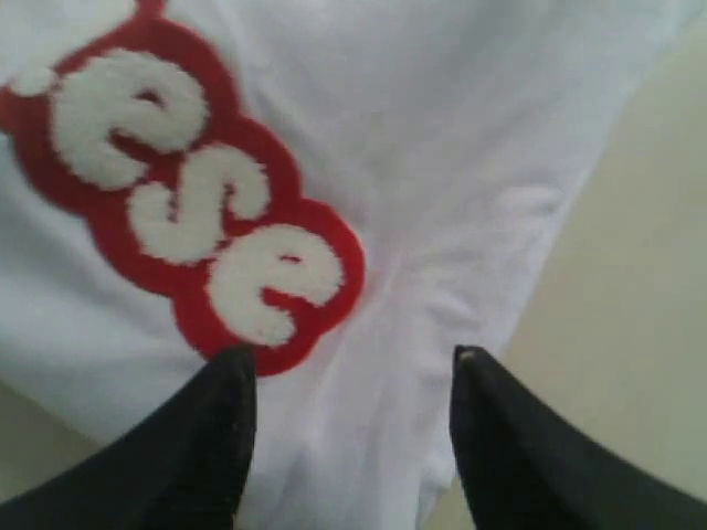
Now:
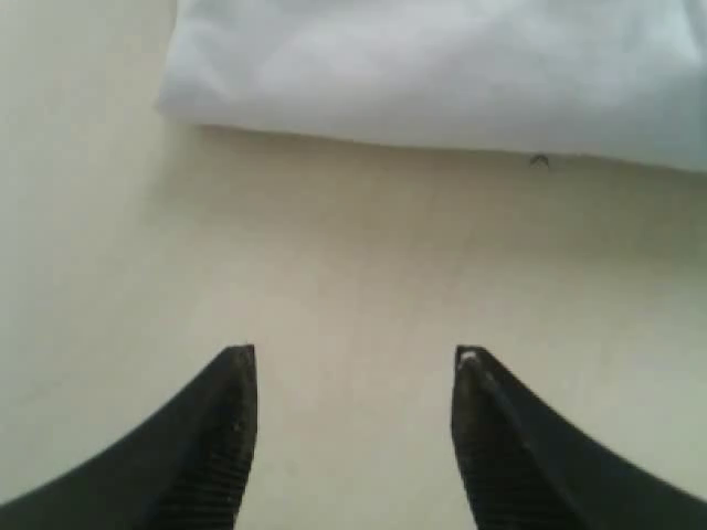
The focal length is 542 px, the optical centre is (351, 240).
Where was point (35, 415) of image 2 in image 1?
out of view
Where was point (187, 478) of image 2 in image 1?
on the gripper
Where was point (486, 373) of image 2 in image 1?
on the gripper
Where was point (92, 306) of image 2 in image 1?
out of view
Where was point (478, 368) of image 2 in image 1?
on the gripper
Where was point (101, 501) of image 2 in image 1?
on the gripper
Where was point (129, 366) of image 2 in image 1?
out of view
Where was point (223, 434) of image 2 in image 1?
on the gripper
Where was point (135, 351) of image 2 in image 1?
out of view
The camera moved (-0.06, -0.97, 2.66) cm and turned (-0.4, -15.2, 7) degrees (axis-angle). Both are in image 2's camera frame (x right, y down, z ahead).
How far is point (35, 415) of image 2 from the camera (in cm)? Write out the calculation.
In image 1: out of view, so can't triangulate
Estimated depth ~ 20.6 cm
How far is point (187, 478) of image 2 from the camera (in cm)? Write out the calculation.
In image 1: it moves with the camera, so can't triangulate
Estimated depth ~ 7.4 cm
